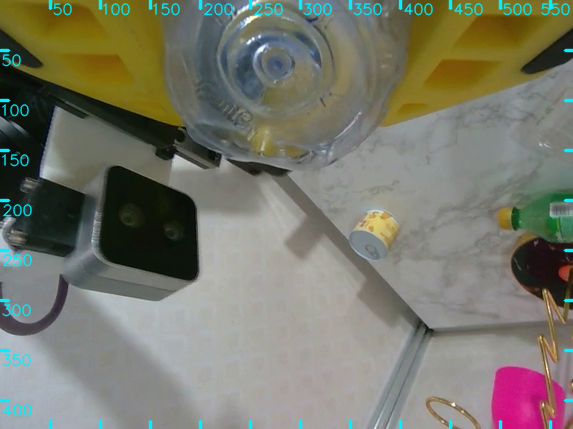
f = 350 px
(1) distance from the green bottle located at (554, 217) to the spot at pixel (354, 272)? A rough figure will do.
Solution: roughly 0.45 meters
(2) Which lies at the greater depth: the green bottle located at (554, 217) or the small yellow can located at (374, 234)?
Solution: the small yellow can
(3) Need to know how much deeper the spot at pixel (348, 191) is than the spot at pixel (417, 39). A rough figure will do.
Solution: roughly 0.59 meters
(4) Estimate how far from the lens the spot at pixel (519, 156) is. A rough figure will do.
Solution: roughly 0.44 meters
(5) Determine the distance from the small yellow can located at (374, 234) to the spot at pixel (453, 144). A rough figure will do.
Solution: roughly 0.19 meters
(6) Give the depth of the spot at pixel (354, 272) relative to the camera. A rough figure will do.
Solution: roughly 0.81 meters
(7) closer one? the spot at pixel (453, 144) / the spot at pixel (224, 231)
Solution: the spot at pixel (453, 144)
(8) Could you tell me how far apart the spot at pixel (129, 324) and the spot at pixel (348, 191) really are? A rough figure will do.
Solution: roughly 0.44 meters
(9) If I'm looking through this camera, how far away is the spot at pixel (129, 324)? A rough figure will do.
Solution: roughly 0.55 meters
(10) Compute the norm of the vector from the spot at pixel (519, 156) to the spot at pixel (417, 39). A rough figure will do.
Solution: roughly 0.47 meters
